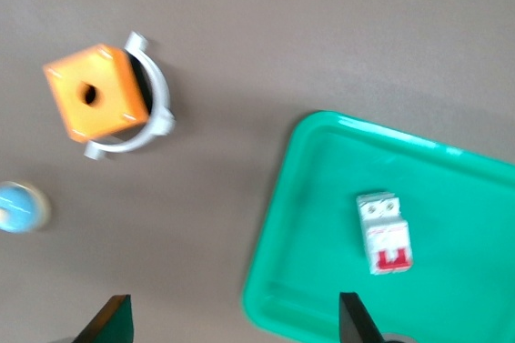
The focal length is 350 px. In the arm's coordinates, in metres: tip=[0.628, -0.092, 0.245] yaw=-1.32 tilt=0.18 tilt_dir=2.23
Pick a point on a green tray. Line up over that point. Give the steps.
Green tray: at (484, 306)
Spot straight below the gripper: (280, 189)
Error right in the image ≈ 0.231 m
Error up in the image ≈ -0.135 m
Image right, in the arm's axes = (cos(yaw), sin(yaw)) = (cos(-1.32), sin(-1.32)) = (0.248, -0.969)
Image up, in the arm's axes = (-sin(yaw), cos(yaw)) = (0.969, 0.248)
Move = error right × image right + error up × image up = 0.231 × (0.248, -0.969) + (-0.135) × (0.969, 0.248) = (-0.074, -0.257) m
New position = tip + move = (0.628, -0.092) + (-0.074, -0.257) = (0.554, -0.349) m
Length of the move = √((-0.074)² + (-0.257)²) = 0.267 m
Lined up to begin with (within 0.02 m)? 0.267 ≥ 0.02, so no
